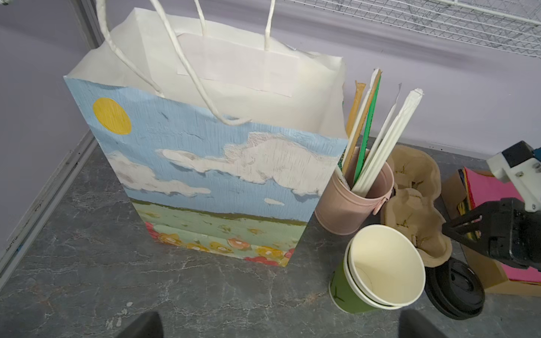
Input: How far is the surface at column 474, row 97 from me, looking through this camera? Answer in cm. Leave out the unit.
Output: 54.6
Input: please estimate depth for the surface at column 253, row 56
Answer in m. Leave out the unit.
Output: 0.269
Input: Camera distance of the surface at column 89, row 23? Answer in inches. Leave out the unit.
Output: 19.6
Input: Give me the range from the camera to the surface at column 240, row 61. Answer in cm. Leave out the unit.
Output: 27.6
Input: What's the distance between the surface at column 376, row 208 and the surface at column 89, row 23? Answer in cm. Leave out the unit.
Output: 60.5
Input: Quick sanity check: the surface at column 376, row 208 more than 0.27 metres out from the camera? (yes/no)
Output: yes
